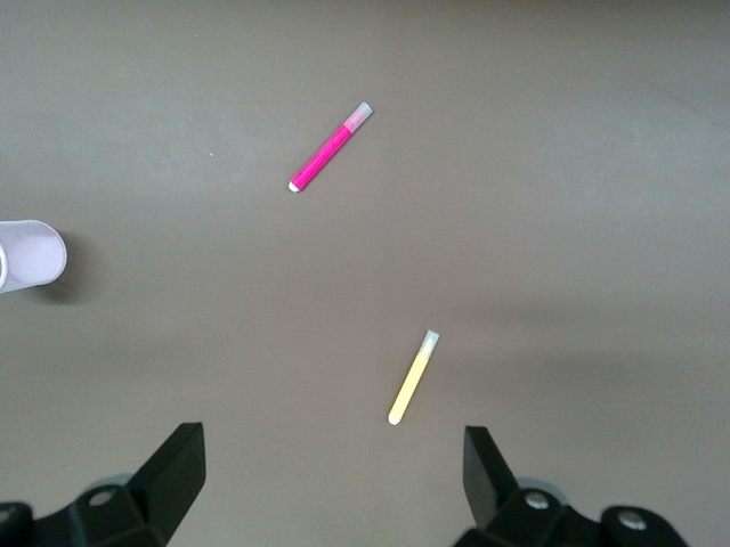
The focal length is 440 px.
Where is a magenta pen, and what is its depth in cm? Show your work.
Pixel: (363, 111)
Edge pixels: (292, 189), (368, 106)
Size in pixels = sqrt((368 - 292)^2 + (189 - 106)^2) = 113 px
Real size ≈ 13.3 cm
Distance from the camera = focal length * real size / size in pixels = 440 * 13.3 / 113 = 51.8 cm
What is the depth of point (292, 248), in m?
0.551
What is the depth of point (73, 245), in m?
0.554
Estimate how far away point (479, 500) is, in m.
0.130
